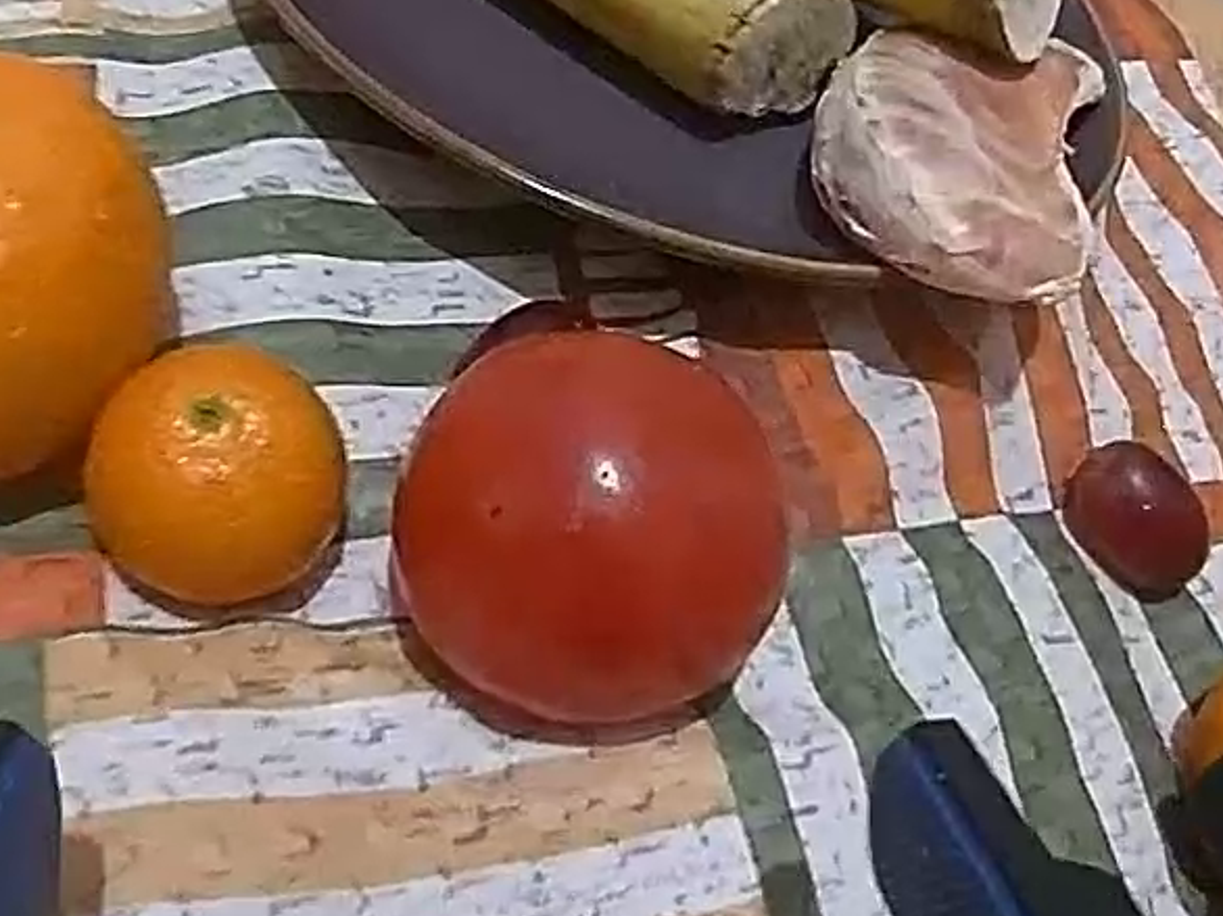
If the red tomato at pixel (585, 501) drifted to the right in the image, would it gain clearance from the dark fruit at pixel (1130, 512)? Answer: No.
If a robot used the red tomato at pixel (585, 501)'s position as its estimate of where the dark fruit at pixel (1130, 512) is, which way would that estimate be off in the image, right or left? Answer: Left.
